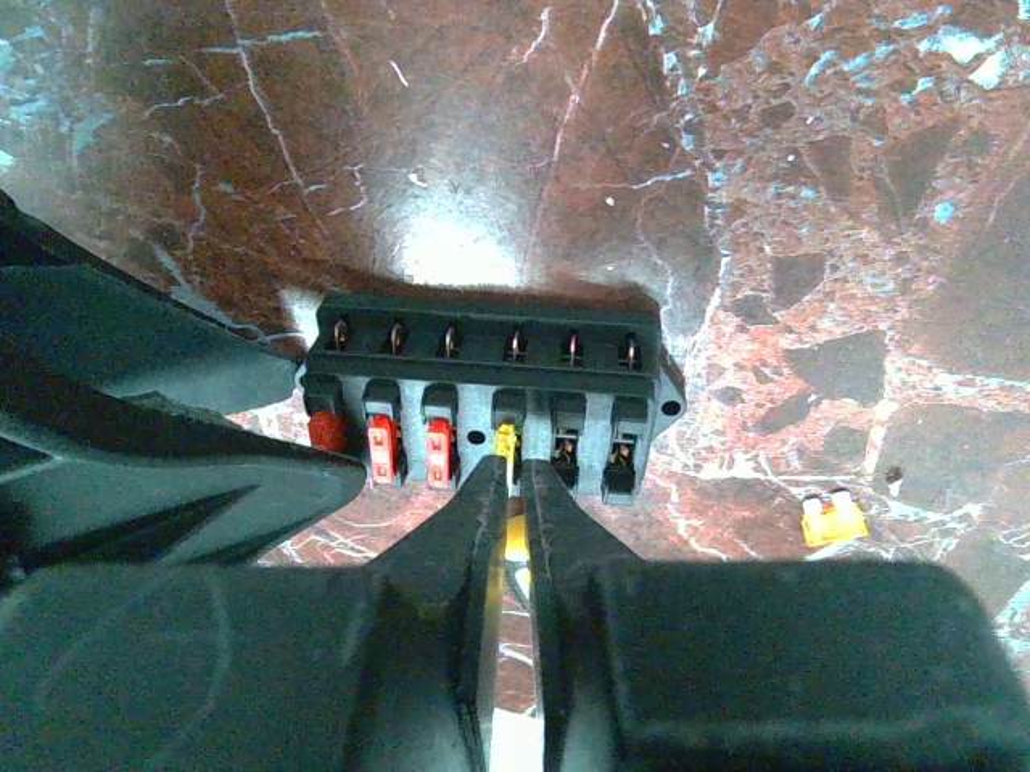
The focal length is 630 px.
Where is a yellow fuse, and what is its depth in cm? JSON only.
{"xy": [509, 439], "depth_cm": 15.7}
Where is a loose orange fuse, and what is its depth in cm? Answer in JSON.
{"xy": [832, 520], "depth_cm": 20.3}
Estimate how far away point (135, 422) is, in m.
0.11
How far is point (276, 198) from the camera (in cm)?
16.1
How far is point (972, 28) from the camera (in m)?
0.13
